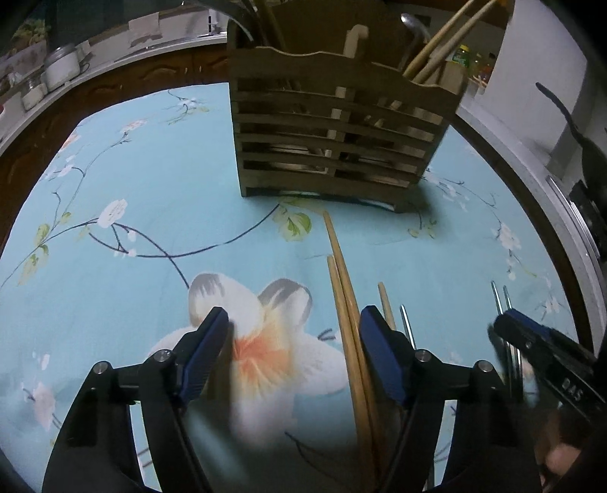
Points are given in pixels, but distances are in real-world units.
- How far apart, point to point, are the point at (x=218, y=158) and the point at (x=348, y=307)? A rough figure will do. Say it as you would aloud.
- One hundred seventy-seven millimetres.
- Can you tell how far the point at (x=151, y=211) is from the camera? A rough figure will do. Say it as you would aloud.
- One hundred sixty-four millimetres.
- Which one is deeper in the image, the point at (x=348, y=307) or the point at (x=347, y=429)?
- The point at (x=348, y=307).
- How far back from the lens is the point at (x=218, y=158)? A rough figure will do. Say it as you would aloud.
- Two hundred seven millimetres.
